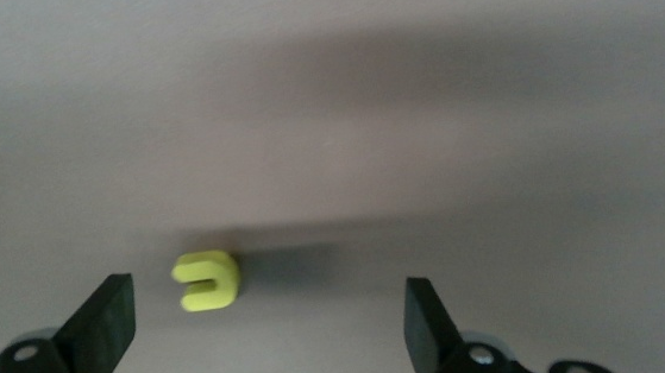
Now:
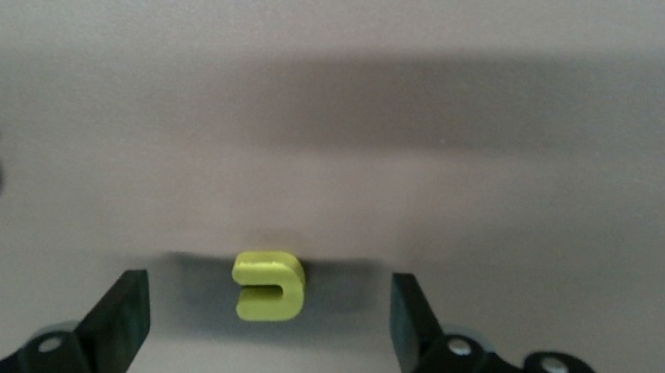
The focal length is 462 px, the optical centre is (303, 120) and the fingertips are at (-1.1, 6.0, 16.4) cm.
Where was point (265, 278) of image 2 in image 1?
[201, 274]
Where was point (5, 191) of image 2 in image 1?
out of view
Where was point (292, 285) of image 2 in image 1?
[223, 278]
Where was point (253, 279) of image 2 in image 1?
[192, 277]
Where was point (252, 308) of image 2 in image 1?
[195, 300]
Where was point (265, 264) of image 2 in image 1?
[199, 263]
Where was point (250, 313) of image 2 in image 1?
[194, 304]
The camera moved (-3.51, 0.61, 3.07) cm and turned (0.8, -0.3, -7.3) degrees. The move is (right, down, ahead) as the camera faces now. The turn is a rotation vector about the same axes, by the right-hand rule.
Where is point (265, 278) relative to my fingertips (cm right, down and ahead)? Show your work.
Match in image 1: (201, 274)
Lens distortion: small
Corrected for the turn = (201, 274) rotated by (-0.8, 0.3, 7.3) degrees = (184, 267)
Shift in x = 184 - 265 = -81 px
Pixels from centre = 184 - 303 = -119 px
Depth = (focal length * move right - pixels from centre * move ahead) / shift = (462 * (-3.51) - (-119) * 3.07) / (-81) = (-1621.62 - (-365.33)) / (-81) = -1256.29 / (-81) = 15.5 cm
Right of the camera = (x - centre x) * depth / focal length = (265 - 303) * 15.5 / 462 = -1.3 cm
Down from the camera = (y - centre y) * depth / focal length = (278 - 120) * 15.5 / 462 = 5.3 cm
From the fingertips = (right, down, depth) - fingertips = (-1.3, 5.3, 15.5) - (-1.1, 6.0, 16.4) = (-0.2, -0.7, -0.9) cm
Between the fingers? yes
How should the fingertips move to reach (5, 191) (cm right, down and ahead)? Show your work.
Match in image 1: out of view, so can't triangulate
Depth by eye ≈ 16.4 cm
Right of the camera = (x - centre x) * depth / focal length = (5 - 303) * 16.4 / 462 = -10.6 cm
Down from the camera = (y - centre y) * depth / focal length = (191 - 120) * 16.4 / 462 = 2.5 cm
From the fingertips = (right, down, depth) - fingertips = (-10.6, 2.5, 16.4) - (-1.1, 6.0, 16.4) = (-9.5, -3.5, 0.0) cm
Between the fingers? no
